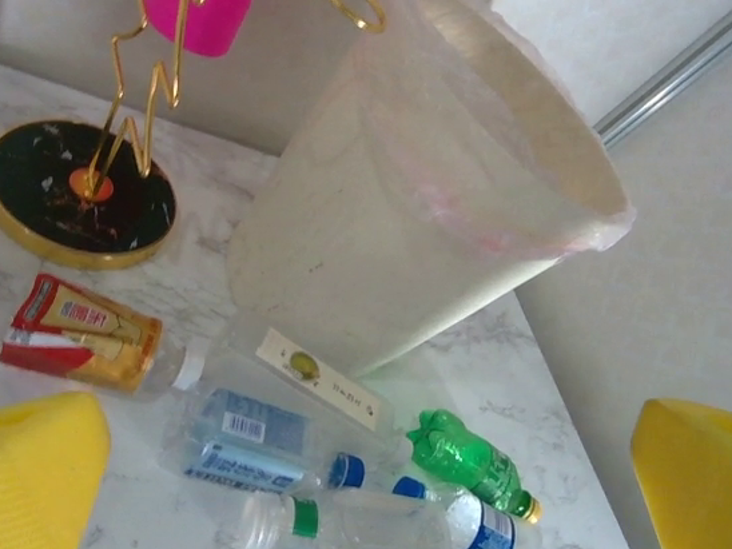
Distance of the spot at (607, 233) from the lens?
approx. 36.1 centimeters
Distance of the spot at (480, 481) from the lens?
approx. 51.0 centimeters
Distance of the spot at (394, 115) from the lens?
approx. 33.3 centimeters
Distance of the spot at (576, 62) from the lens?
approx. 70.6 centimeters
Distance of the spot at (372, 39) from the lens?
approx. 33.6 centimeters
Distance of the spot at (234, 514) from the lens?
approx. 39.8 centimeters
